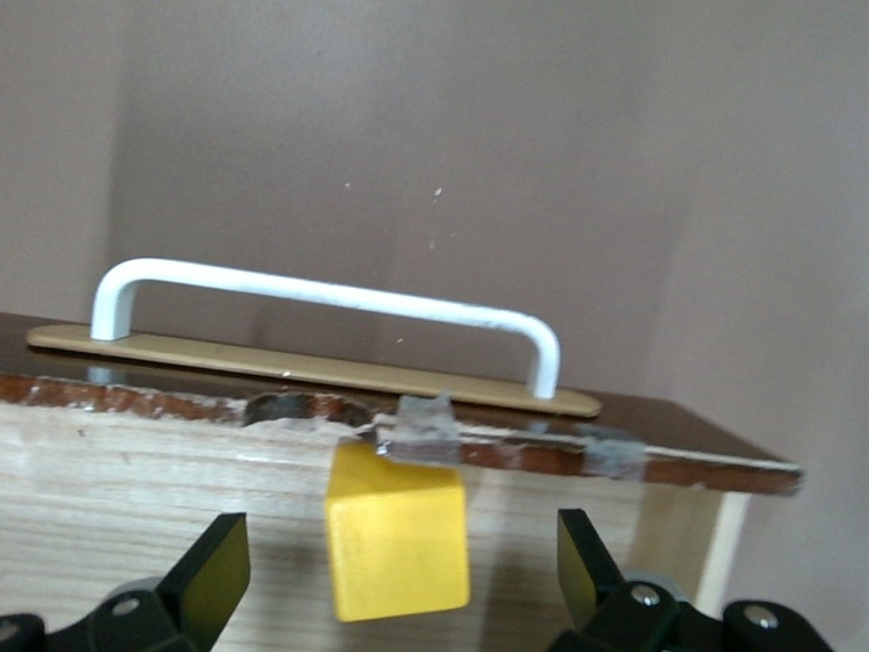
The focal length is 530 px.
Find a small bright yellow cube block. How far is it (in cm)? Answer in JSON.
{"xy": [397, 530], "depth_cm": 17.9}
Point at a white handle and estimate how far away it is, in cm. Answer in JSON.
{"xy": [116, 292], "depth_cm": 17.7}
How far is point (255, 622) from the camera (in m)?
0.235
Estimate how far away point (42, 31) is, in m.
0.286
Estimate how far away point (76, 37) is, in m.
0.288
